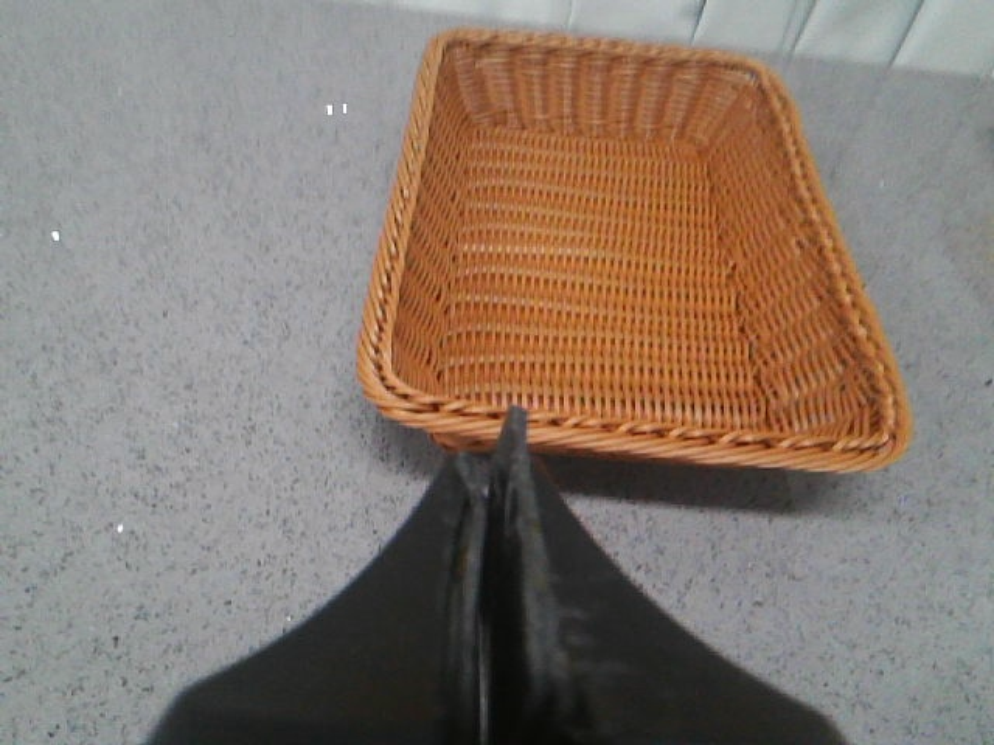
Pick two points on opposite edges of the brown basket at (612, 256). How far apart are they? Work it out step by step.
True size ≈ 24.0 cm
Edges: (383, 233), (851, 262)
Size in the image = √((851 - 383)² + (262 - 233)²) = 469 px
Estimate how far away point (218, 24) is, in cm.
62.6
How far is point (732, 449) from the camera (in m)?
0.310
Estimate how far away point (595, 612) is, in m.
0.074
